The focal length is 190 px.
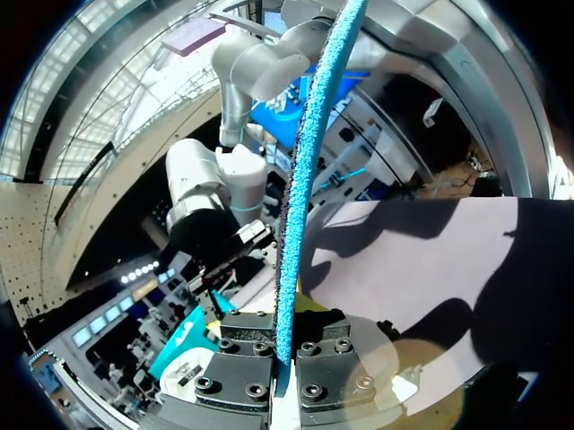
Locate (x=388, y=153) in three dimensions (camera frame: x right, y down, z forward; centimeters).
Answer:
(101.5, -64.6, 158.8)

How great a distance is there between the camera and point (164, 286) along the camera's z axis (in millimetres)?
4374

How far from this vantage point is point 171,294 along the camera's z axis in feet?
14.39

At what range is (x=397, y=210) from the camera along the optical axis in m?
0.38

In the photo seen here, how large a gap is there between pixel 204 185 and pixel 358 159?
3603 millimetres

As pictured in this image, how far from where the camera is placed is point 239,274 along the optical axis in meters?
1.76

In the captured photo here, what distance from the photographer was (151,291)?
408.5cm

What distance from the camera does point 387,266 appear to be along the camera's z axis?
281 mm

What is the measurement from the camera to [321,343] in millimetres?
65

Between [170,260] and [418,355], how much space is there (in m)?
5.85

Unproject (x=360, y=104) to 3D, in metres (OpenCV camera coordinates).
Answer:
(0.721, -1.111, 1.487)

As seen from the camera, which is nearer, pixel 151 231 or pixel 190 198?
pixel 190 198

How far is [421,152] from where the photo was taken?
1382mm

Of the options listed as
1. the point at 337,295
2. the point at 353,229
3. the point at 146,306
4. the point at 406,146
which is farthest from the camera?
the point at 146,306

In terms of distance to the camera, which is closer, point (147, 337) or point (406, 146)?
point (406, 146)

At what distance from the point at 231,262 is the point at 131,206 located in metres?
5.96

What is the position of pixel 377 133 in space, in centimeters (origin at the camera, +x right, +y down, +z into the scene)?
(124.1, -115.7, 216.9)

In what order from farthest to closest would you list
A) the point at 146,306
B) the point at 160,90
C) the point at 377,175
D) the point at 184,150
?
the point at 146,306, the point at 160,90, the point at 377,175, the point at 184,150

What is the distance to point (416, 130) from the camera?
1326 millimetres

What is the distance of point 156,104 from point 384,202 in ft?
17.96

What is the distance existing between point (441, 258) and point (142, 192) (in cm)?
609.8

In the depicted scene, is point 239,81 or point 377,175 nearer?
point 239,81

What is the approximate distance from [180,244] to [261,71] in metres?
0.33
